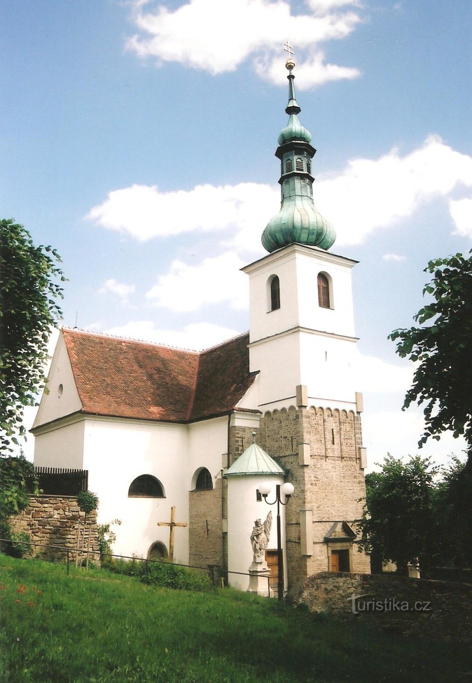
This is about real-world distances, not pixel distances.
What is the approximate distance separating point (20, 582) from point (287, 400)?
46.0 feet

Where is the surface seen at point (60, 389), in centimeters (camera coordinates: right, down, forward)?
(-800, 219, 2925)

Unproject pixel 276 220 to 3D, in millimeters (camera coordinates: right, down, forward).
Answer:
(1815, -5397, 28766)

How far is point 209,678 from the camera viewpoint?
9383 millimetres

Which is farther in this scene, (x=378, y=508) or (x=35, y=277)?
(x=378, y=508)

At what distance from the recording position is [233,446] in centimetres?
2642

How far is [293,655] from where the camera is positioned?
38.0 ft

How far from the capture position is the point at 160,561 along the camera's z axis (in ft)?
70.1

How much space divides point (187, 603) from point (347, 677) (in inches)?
210

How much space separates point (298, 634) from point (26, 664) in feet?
20.9

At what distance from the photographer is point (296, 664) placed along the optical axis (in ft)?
36.4

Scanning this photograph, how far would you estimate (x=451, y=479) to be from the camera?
1712cm

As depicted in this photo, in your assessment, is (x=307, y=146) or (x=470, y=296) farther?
(x=307, y=146)

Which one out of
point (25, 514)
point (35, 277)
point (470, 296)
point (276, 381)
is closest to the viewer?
point (470, 296)

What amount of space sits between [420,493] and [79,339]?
53.7 feet

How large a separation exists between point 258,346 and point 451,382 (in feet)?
54.7

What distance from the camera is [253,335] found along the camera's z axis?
29.0 metres

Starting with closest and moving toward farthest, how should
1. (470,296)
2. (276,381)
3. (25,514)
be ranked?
(470,296) < (25,514) < (276,381)

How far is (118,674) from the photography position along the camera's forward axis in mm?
9070

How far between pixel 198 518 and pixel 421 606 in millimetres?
14089

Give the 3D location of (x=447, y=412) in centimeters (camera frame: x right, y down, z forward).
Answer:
(404, 136, 1230)

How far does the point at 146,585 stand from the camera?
17984mm

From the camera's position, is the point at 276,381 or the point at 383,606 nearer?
the point at 383,606
